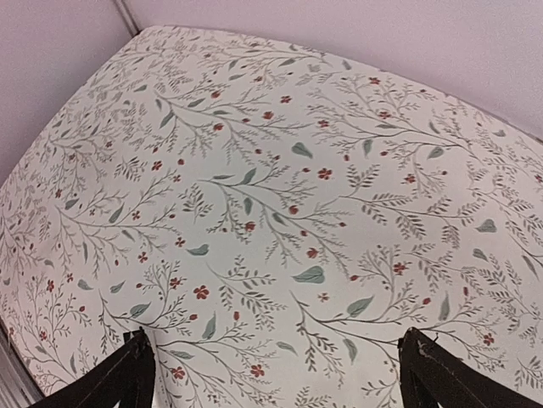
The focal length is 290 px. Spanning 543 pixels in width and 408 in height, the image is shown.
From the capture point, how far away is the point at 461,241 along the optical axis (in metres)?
0.285

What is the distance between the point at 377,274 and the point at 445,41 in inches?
13.66

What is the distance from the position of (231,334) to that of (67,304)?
0.244 meters

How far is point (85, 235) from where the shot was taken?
360 mm

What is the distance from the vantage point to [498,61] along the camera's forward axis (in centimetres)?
29.7

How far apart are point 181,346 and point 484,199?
1.326 feet

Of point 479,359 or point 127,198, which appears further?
point 127,198

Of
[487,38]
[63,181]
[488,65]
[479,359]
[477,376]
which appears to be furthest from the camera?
[63,181]

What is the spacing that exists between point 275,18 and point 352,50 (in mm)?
154

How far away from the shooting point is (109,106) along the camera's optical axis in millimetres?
485

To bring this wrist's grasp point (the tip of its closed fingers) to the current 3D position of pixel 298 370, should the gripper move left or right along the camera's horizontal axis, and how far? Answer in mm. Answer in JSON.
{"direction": "right", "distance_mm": 24}

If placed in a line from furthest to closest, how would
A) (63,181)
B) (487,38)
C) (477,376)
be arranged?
(63,181) > (487,38) > (477,376)

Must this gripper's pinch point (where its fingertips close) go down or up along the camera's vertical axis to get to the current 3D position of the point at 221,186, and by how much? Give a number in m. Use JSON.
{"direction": "up", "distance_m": 0.072}

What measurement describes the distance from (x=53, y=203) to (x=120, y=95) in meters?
0.245

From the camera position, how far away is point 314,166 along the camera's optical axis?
0.356 metres

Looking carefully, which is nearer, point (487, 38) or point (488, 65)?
point (487, 38)

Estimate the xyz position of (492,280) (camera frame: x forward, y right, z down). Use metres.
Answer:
(0.257, 0.251, 0.090)

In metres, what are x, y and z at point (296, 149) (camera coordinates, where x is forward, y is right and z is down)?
(0.371, 0.031, -0.068)

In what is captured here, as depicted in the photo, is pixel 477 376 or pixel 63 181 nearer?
pixel 477 376

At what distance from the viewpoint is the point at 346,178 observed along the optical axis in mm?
342

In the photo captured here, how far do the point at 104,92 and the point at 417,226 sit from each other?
0.621 meters

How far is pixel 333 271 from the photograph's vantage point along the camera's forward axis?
11.61 inches

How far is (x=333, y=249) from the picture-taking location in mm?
306

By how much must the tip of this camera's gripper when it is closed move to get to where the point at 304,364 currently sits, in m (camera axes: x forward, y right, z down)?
(0.163, 0.030, 0.109)

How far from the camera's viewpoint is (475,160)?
1.073 feet

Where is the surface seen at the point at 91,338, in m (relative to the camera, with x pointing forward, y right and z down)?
(0.291, -0.232, 0.174)

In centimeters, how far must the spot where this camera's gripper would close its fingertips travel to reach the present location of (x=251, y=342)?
20.3
